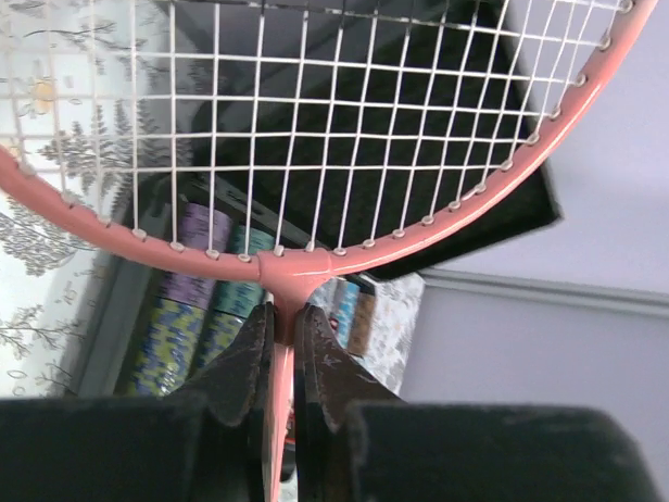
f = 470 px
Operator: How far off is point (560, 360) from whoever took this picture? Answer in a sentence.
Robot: Point (560, 360) has a depth from the camera of 73.2 cm.
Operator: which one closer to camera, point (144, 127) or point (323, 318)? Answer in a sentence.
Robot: Comparing how far point (144, 127) and point (323, 318) are from the camera, the nearer is point (323, 318).
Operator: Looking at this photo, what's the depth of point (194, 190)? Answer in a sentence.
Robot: Relative to the camera, point (194, 190) sits at a depth of 32.1 cm.
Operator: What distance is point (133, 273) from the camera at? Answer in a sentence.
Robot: In camera coordinates, point (133, 273) has a depth of 29.9 cm.
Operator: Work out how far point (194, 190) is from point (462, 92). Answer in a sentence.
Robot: Between point (194, 190) and point (462, 92), the distance is 18.8 cm.
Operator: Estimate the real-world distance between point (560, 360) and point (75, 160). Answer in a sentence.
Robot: Between point (560, 360) and point (75, 160), the distance is 71.1 cm.
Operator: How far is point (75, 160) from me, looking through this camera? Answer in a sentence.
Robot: Point (75, 160) is at a depth of 29.6 cm.
